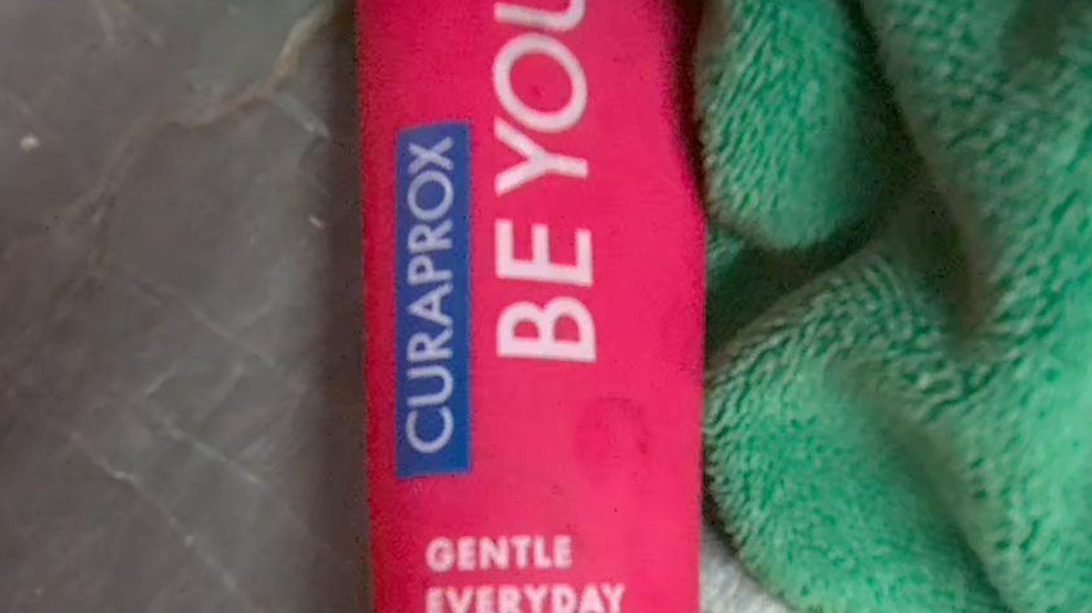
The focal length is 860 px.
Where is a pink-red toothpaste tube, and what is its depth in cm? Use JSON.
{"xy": [526, 33], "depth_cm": 8.3}
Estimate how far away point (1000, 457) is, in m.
0.079
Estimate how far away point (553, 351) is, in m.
0.078
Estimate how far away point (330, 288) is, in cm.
10.2
